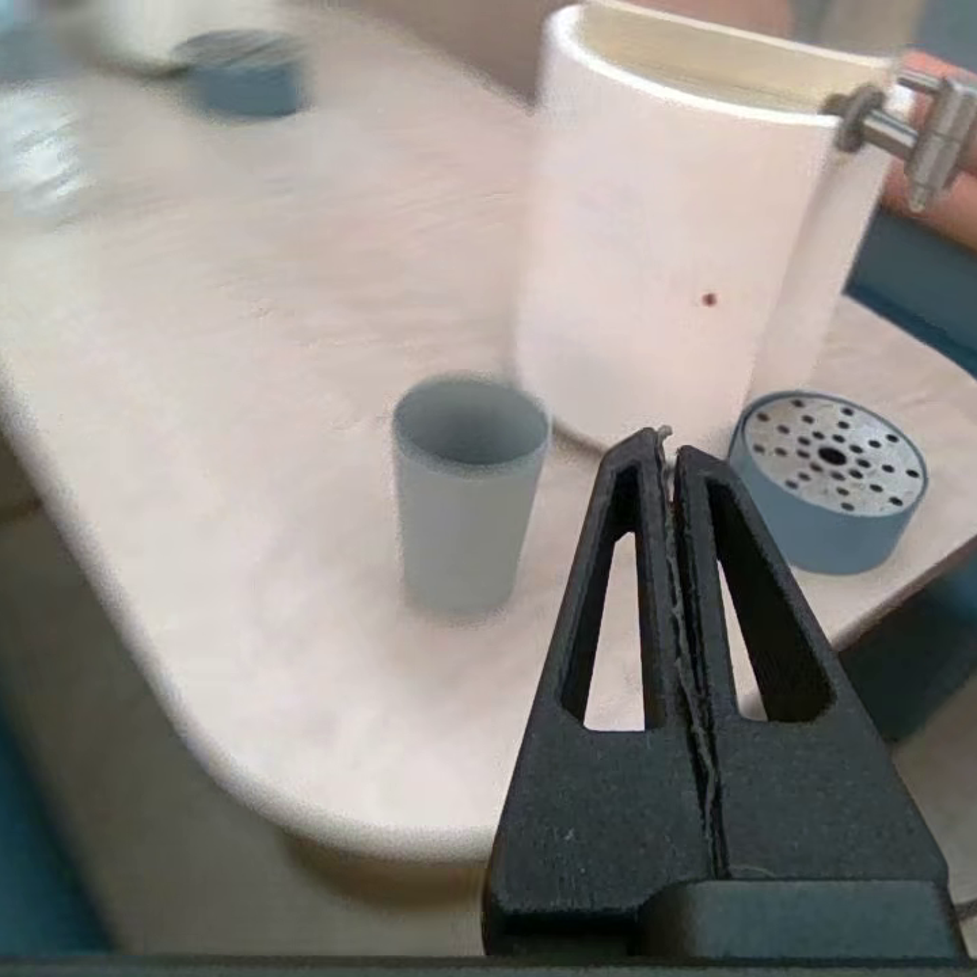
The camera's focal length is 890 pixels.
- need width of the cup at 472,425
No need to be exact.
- 6 centimeters.
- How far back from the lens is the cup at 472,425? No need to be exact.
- 45 centimeters.
